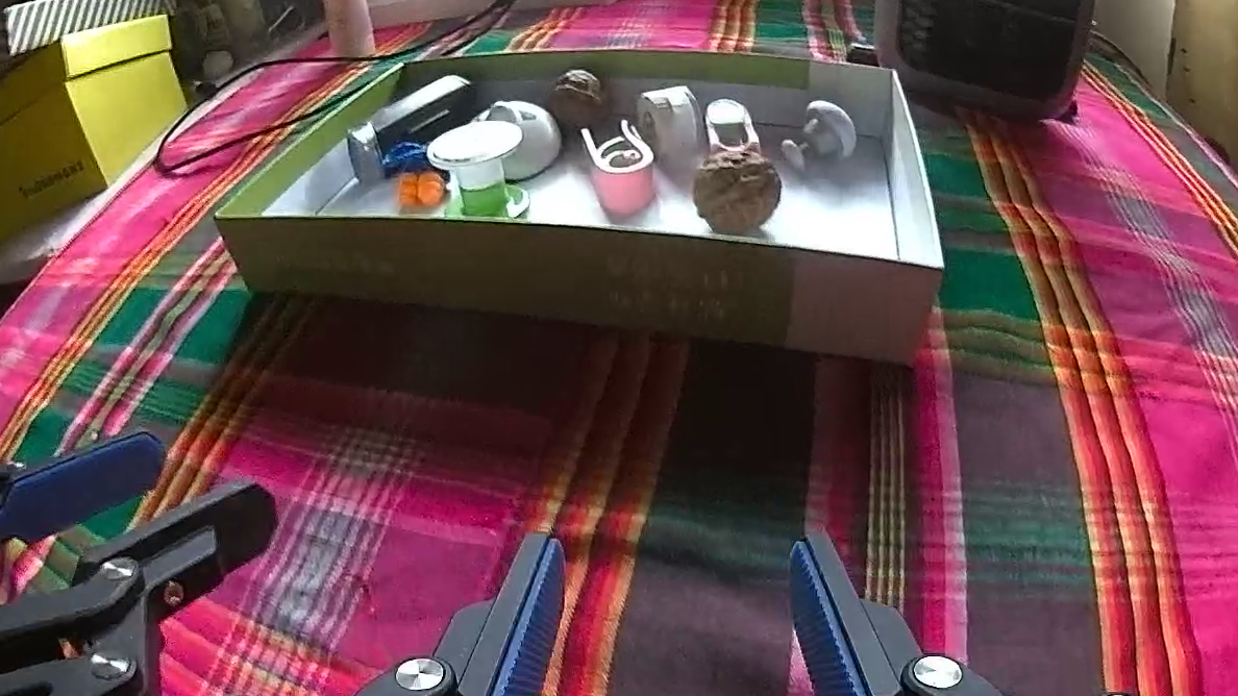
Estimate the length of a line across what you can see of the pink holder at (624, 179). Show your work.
True span ≈ 2.3 cm
Edge pixels: (590, 177), (653, 163)
Span in pixels = √((653 - 590)² + (177 - 163)²) = 65 px
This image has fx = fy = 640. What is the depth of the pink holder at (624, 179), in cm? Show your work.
Distance = focal length · true span / span in pixels = 640 · 2.3 / 65 = 22.6 cm
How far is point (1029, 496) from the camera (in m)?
0.144
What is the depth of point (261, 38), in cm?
47.4
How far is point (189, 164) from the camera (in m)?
0.308
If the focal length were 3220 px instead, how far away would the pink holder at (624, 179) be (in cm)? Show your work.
Distance = focal length · true span / span in pixels = 3220 · 2.3 / 65 = 113.9 cm
